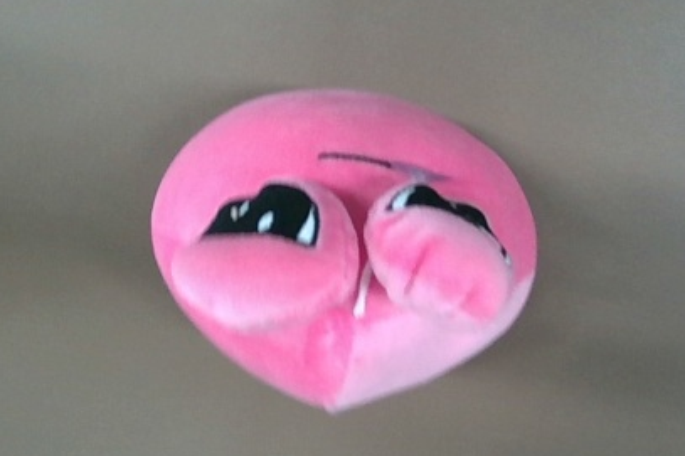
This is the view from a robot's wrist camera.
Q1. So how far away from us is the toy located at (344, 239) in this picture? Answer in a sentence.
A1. From the viewpoint of this photo, the toy located at (344, 239) is 0.212 metres away.

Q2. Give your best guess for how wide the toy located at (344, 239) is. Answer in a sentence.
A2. In reality, the toy located at (344, 239) is 0.157 metres wide.

